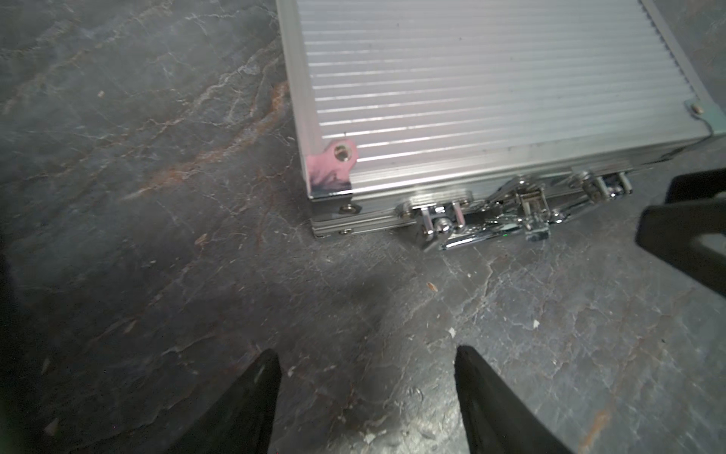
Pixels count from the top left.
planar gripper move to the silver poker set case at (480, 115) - 5 centimeters right; 8 centimeters up
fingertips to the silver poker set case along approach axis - 6 centimeters
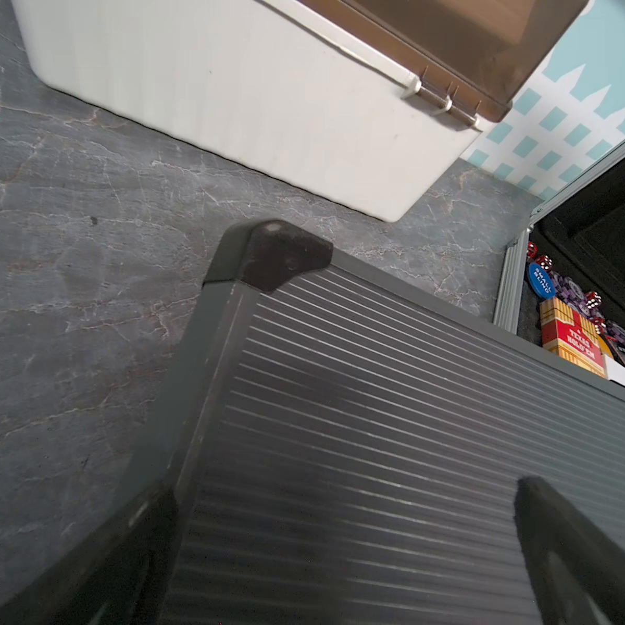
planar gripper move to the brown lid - 8 centimeters right; 12 centimeters up
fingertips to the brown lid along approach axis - 21 centimeters
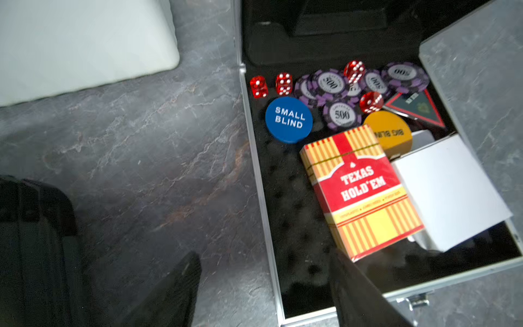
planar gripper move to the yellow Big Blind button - 13 centimeters right; 3 centimeters up
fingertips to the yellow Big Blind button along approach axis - 12 centimeters
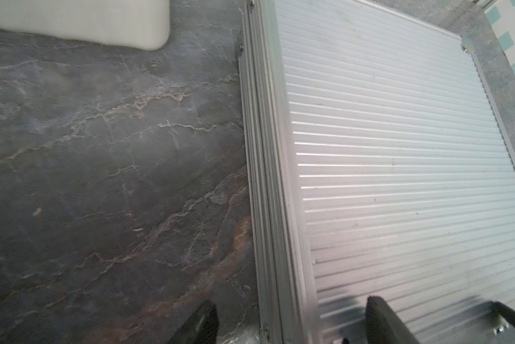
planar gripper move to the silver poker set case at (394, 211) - 5 centimeters right; 2 centimeters up
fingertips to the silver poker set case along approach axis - 4 centimeters
